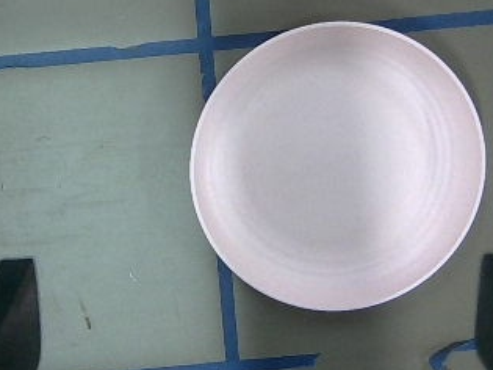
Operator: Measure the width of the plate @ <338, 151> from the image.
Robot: Roughly 19.4 cm.
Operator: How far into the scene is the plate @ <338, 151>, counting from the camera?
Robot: 50.3 cm or so.
